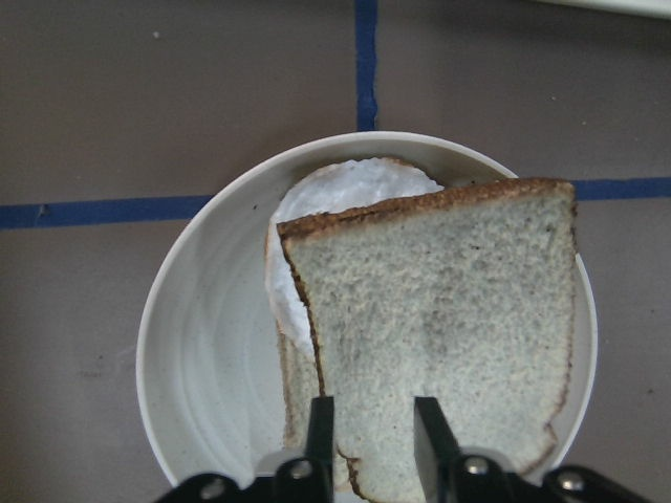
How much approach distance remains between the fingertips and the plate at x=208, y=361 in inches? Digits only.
2.2
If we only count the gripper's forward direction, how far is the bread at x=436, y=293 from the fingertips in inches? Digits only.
1.1
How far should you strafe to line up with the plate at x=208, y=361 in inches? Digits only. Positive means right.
-2.7
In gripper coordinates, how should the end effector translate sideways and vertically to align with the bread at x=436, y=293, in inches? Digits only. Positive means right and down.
+1.0, -1.5
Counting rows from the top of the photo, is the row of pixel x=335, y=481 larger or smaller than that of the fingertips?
larger
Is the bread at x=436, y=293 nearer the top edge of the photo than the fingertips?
yes
